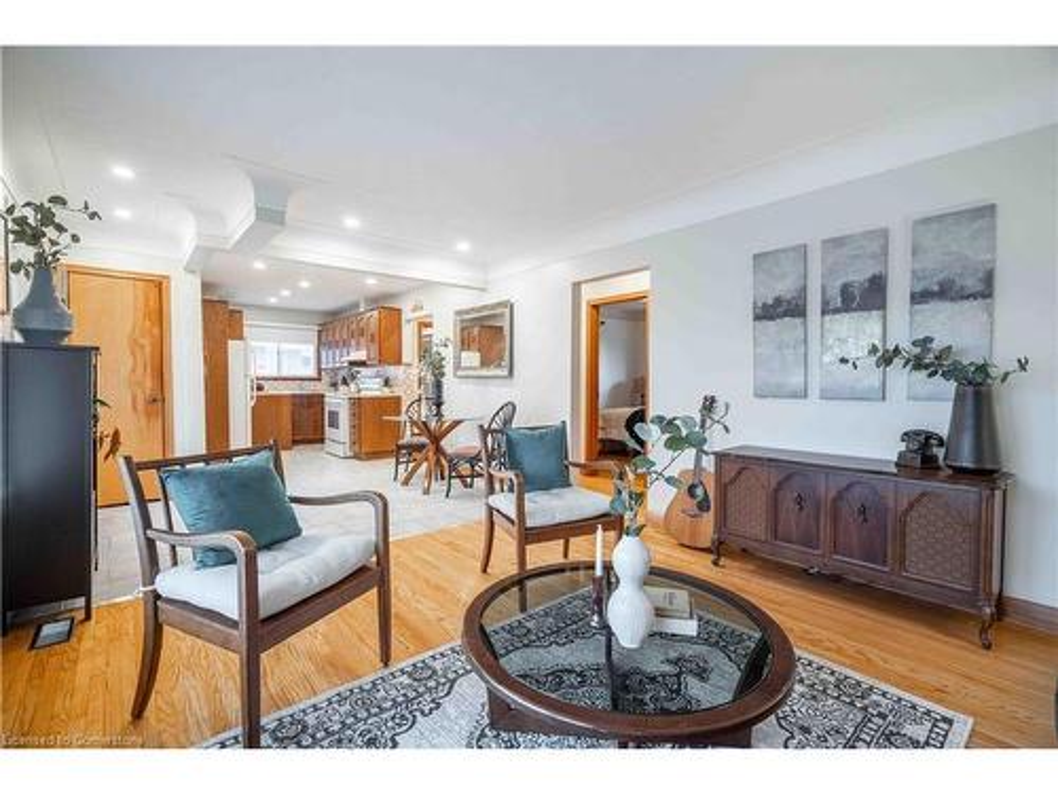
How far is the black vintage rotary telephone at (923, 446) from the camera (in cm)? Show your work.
Edges: (899, 451), (943, 450)
Physical span across the line of sight: about 20.8 cm
Span in the image = sqrt((943 - 899)^2 + (451 - 450)^2) = 44 px
Focal length: about 480 px
Distance = focal length * physical span / span in the image = 480 * 20.8 / 44 = 226.9 cm
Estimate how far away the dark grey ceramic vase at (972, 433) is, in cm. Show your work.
Edges: (972, 384), (972, 472)
Physical span across the line of sight: about 38.7 cm
Span in the image = 472 - 384 = 88 px
Distance = focal length * physical span / span in the image = 480 * 38.7 / 88 = 211.1 cm
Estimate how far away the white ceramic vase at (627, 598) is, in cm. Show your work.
Edges: (631, 534), (630, 649)
Physical span across the line of sight: about 32.0 cm
Span in the image = sqrt((631 - 630)^2 + (649 - 534)^2) = 115 px
Distance = focal length * physical span / span in the image = 480 * 32.0 / 115 = 133.6 cm
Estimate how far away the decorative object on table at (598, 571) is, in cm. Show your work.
Edges: (601, 524), (596, 629)
Physical span across the line of sight: about 32.6 cm
Span in the image = sqrt((601 - 596)^2 + (629 - 524)^2) = 105 px
Distance = focal length * physical span / span in the image = 480 * 32.6 / 105 = 149.0 cm
